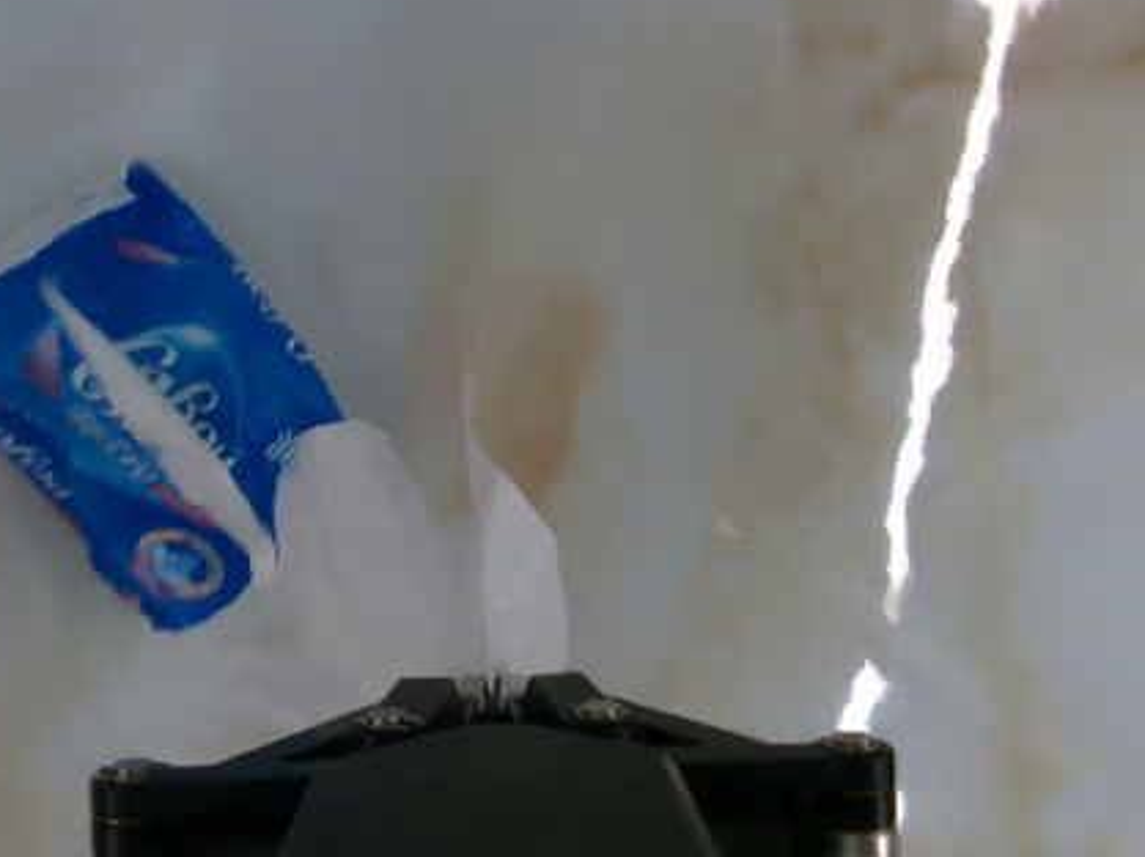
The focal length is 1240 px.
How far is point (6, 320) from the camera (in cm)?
38.2
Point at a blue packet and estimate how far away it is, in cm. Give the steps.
Position in the image: (122, 251)
Edge pixels: (39, 487), (257, 286)
Size in the image = sqrt((257 - 39)**2 + (487 - 286)**2) = 297 px
Actual size ~ 10.4 cm
Depth = focal length * actual size / size in the image = 1240 * 10.4 / 297 = 43.4 cm
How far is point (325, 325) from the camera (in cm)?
45.8
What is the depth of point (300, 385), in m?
0.419
